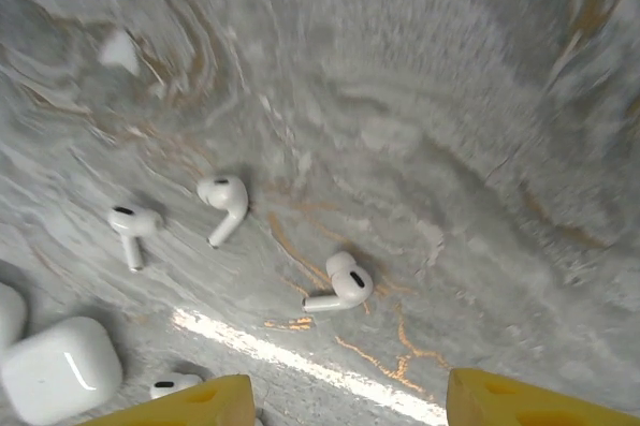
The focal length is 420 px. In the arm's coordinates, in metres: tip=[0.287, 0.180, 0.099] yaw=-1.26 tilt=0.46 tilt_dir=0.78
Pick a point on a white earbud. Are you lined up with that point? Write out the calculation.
White earbud: at (340, 283)
Going straight down, the gripper lands at: (394, 307)
Error right in the image ≈ -0.019 m
Error up in the image ≈ 0.011 m
Image right, in the arm's axes = (cos(yaw), sin(yaw)) = (cos(-1.26), sin(-1.26)) = (0.306, -0.952)
Image up, in the arm's axes = (-sin(yaw), cos(yaw)) = (0.952, 0.306)
Move = error right × image right + error up × image up = -0.019 × (0.306, -0.952) + 0.011 × (0.952, 0.306) = (0.005, 0.021) m
Target = tip + move = (0.287, 0.180) + (0.005, 0.021) = (0.292, 0.201) m
Length of the move = √(0.005² + 0.021²) = 0.022 m
Lined up (within 0.02 m)? 0.022 ≥ 0.02, so no
